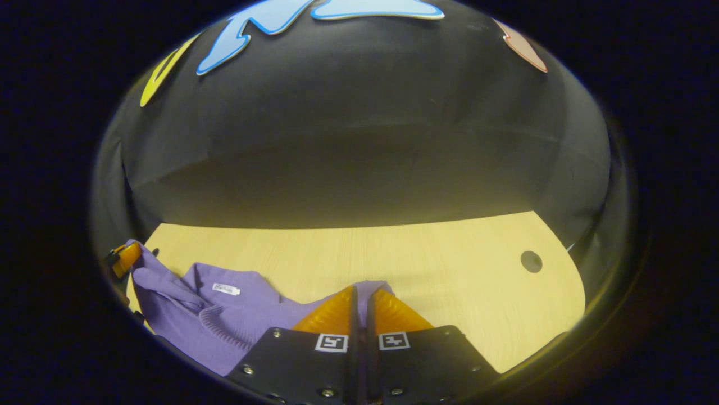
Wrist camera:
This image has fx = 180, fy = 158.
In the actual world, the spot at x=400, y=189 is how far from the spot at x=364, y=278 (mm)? 140
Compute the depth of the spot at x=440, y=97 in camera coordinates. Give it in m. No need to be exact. 0.15
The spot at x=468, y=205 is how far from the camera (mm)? 259
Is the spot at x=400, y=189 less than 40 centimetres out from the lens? yep
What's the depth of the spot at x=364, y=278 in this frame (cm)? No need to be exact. 21
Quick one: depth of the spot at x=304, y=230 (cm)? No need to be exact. 30
